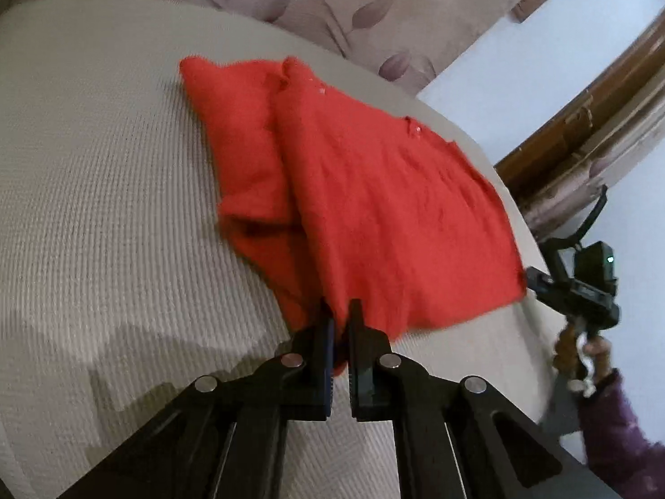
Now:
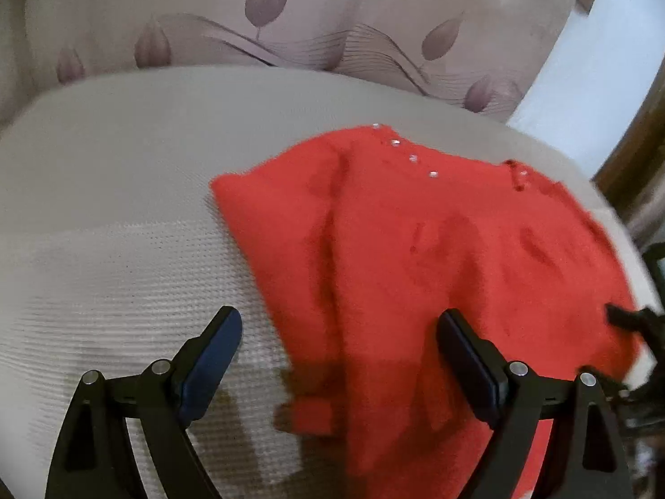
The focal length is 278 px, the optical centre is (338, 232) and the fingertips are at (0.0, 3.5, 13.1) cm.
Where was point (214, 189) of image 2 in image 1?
[181, 67]
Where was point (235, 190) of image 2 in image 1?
[199, 70]
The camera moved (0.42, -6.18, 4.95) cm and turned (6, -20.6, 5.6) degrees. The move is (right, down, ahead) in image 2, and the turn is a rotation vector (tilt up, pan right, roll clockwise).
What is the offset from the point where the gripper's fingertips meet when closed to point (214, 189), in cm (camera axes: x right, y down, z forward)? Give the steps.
Same point in image 1: (181, 67)
Lens distortion: too large to triangulate
Estimated depth ≈ 14.7 cm
Right of the camera ≈ -7.1 cm
Down from the camera ≈ -2.5 cm
Offset = (right, down, depth) - fingertips = (-7.1, -2.5, 14.7) - (0.0, 3.5, 13.1) = (-7.1, -6.0, 1.6) cm
Would the fingertips close on that exact spot? no
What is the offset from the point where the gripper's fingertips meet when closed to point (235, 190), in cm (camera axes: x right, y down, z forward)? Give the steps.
Same point in image 1: (199, 70)
Lens distortion: too large to triangulate
Estimated depth ≈ 14.7 cm
Right of the camera ≈ -5.8 cm
Down from the camera ≈ -2.3 cm
Offset = (right, down, depth) - fingertips = (-5.8, -2.3, 14.7) - (0.0, 3.5, 13.1) = (-5.8, -5.8, 1.6) cm
Would the fingertips close on that exact spot? no
